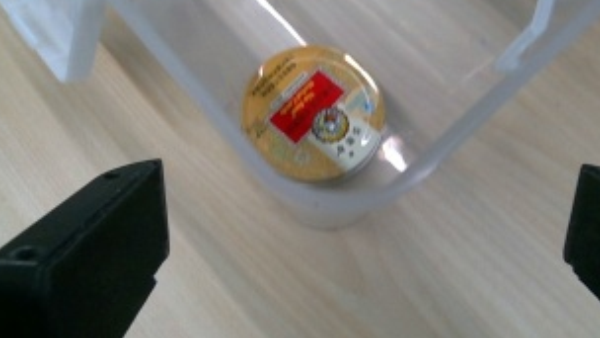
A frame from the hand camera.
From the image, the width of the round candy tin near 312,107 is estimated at 6.5 cm.
